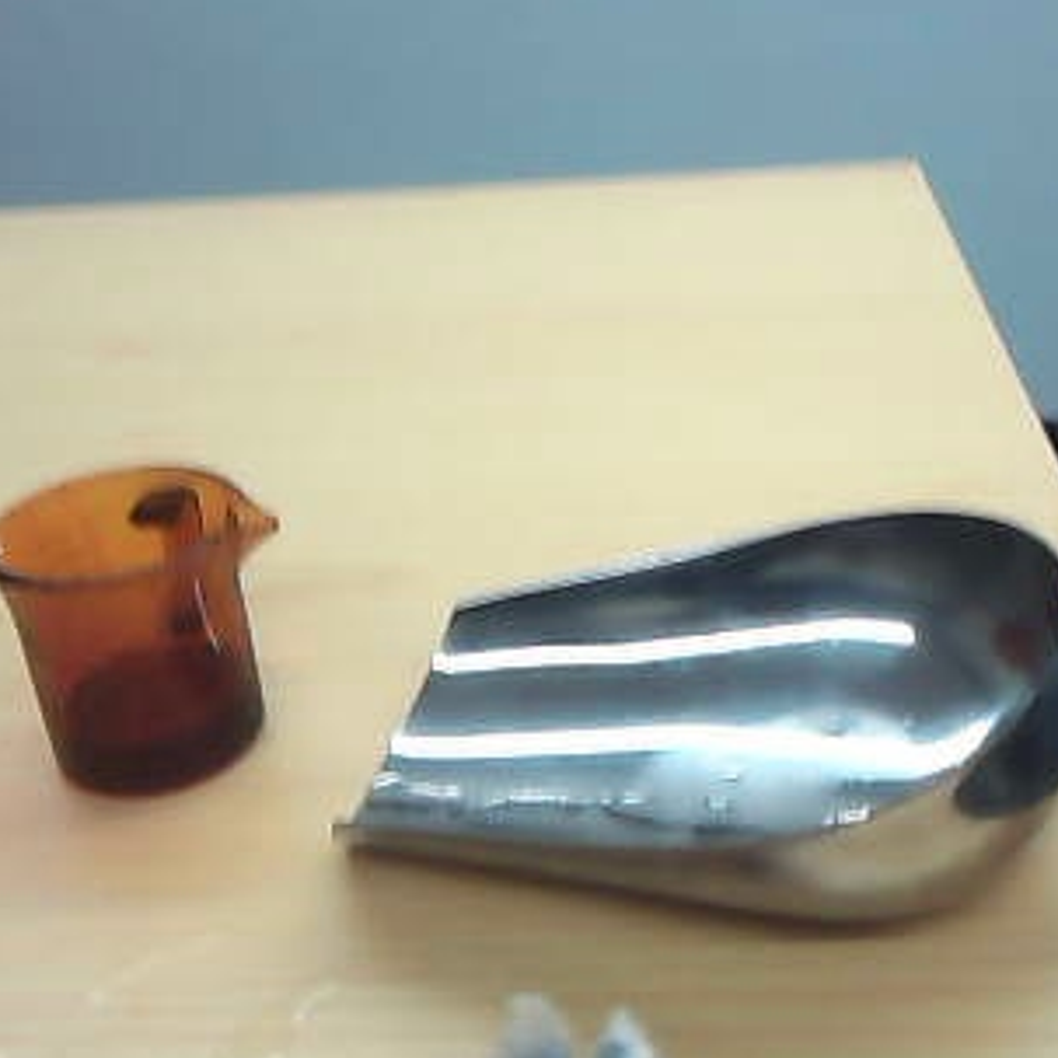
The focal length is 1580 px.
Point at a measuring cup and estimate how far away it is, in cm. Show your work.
Location: (116, 567)
Edges: (90, 476), (225, 767)
Span in pixels = sqrt((225 - 90)^2 + (767 - 476)^2) = 321 px
Physical span: about 8.1 cm
Distance = focal length * physical span / span in pixels = 1580 * 8.1 / 321 = 39.9 cm
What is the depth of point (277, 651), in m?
0.439
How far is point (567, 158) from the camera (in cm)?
176.4
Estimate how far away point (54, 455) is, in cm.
55.5
